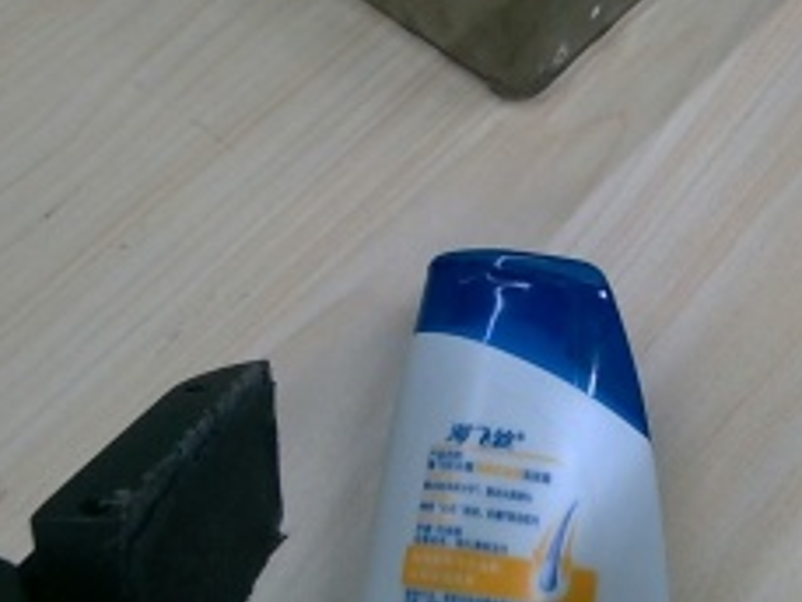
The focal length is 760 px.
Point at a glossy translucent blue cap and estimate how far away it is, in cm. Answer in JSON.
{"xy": [509, 299], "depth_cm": 15.6}
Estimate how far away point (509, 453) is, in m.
0.14
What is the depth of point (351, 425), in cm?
18.6
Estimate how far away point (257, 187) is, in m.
0.21
